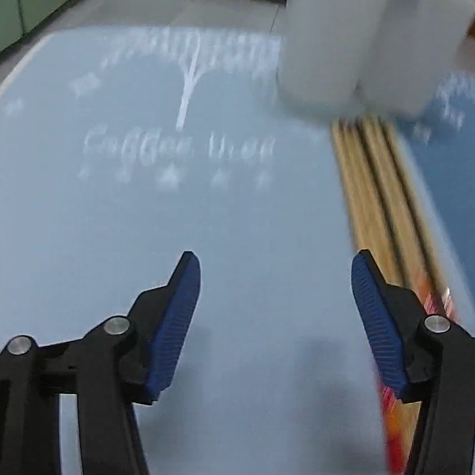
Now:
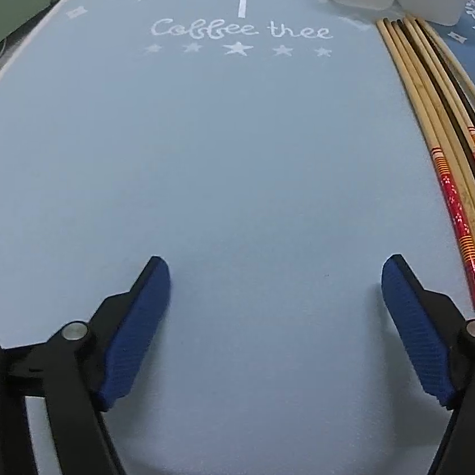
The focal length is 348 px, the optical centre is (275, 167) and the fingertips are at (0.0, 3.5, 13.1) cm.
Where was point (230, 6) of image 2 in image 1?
[170, 110]
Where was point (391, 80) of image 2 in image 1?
[337, 216]
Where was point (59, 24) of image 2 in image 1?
out of view
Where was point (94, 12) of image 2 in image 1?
[31, 110]
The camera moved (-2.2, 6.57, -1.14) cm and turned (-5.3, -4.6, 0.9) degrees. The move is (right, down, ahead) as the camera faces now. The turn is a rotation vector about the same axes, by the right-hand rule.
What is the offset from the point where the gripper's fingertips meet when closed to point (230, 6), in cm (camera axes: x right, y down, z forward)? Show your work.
In image 1: (170, 110)
Lens distortion: too large to triangulate
Depth by eye ≈ 25.9 cm
Right of the camera ≈ -3.6 cm
Down from the camera ≈ -13.0 cm
From the fingertips = (right, down, depth) − fingertips = (-3.6, -13.0, 25.9) − (0.0, 3.5, 13.1) = (-3.6, -16.5, 12.8) cm
Between the fingers? no
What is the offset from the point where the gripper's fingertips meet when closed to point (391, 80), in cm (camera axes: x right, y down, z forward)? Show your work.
In image 1: (337, 216)
Lens distortion: small
Corrected for the turn = (337, 216) rotated by (5.3, 4.6, -0.9) degrees = (366, 183)
Shift in y = 183 − 80 = 103 px
Pixels from centre = 183 − 167 = 16 px
Depth = (focal length × move down − pixels from centre × move ahead) / shift = (348 × 6.57 − 16 × (-1.14)) / 103 = (2286.36 − (-18.24)) / 103 = 2304.6 / 103 = 22.4 cm
Right of the camera ≈ 8.0 cm
Down from the camera ≈ -5.9 cm
From the fingertips = (right, down, depth) − fingertips = (8.0, -5.9, 22.4) − (0.0, 3.5, 13.1) = (8.0, -9.4, 9.3) cm
Between the fingers? no
